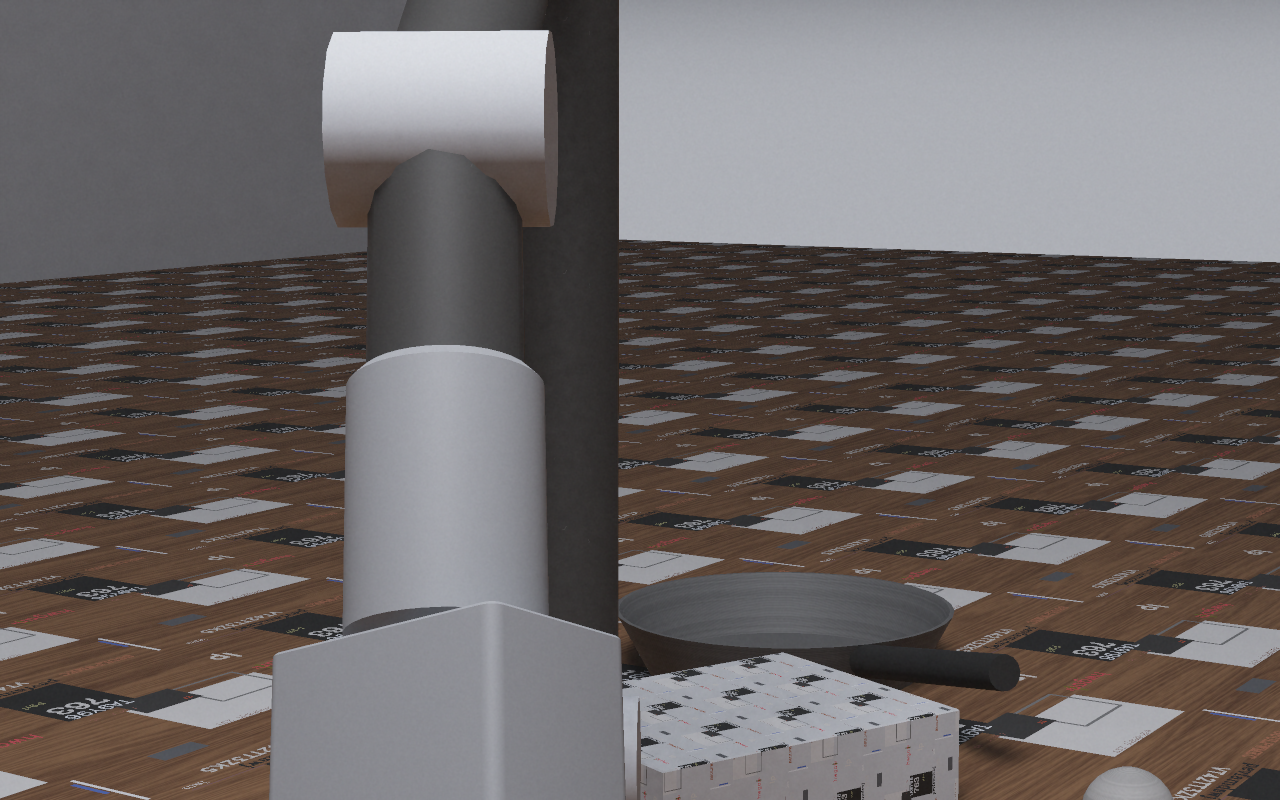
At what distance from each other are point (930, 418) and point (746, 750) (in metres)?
1.685

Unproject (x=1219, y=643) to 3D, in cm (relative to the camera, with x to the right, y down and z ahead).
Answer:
(43.0, 18.1, 163.8)

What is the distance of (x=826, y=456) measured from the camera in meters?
2.518

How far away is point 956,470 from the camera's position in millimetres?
2417

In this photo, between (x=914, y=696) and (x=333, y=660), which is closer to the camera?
(x=333, y=660)

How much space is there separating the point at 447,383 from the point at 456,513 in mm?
33

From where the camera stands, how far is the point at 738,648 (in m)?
1.454

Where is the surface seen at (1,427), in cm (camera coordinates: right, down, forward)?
(-80.6, 3.5, 278.7)

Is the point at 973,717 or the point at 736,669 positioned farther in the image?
the point at 973,717

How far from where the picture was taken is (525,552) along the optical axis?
1.724 ft

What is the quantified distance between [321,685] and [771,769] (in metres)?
0.682

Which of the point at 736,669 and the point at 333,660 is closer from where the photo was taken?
the point at 333,660

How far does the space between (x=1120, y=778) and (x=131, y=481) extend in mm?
1464

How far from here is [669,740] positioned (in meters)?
1.189

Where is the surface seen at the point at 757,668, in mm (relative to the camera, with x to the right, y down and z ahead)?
(71, 163, 1340)

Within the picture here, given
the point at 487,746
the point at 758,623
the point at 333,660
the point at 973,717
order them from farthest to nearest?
the point at 758,623
the point at 973,717
the point at 333,660
the point at 487,746

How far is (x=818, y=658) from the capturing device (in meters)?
1.453

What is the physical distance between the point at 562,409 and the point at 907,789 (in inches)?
18.17

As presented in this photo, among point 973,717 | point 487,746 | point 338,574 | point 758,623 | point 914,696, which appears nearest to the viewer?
point 487,746

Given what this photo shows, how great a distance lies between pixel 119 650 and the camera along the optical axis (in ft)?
5.371

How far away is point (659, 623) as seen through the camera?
1.621 m

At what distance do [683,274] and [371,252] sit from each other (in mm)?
4682

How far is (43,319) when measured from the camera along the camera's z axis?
4.211 metres
